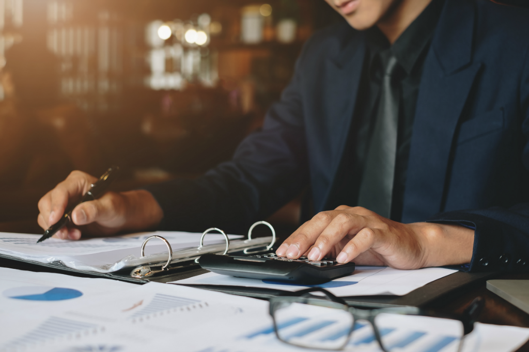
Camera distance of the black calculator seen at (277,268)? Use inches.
Approx. 25.4 inches.
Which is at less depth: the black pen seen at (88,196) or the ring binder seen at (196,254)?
The ring binder.
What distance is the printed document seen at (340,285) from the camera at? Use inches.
Approx. 25.6 inches.
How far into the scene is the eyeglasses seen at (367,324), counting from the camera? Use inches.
Approx. 21.7 inches.
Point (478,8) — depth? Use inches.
Approx. 44.0 inches.
